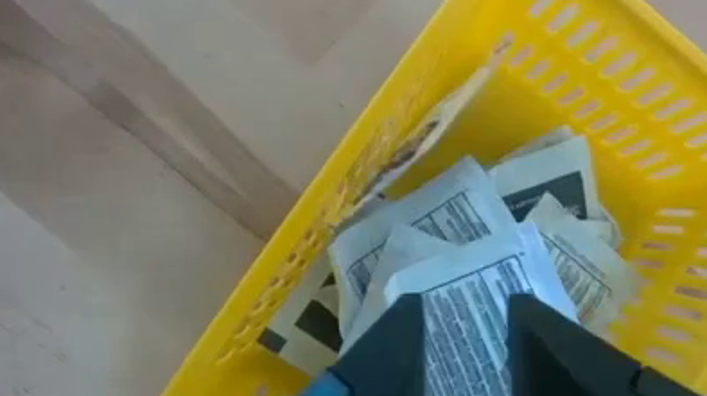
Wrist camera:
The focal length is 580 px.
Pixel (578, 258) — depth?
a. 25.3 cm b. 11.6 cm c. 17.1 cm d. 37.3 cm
c.

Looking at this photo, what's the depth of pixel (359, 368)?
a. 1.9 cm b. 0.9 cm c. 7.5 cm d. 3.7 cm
c.

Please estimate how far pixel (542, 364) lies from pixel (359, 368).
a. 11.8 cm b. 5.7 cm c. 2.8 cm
c.

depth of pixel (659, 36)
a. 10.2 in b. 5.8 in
b.

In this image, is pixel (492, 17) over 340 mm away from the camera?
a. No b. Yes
a.

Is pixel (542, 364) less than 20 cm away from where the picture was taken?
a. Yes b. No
a.

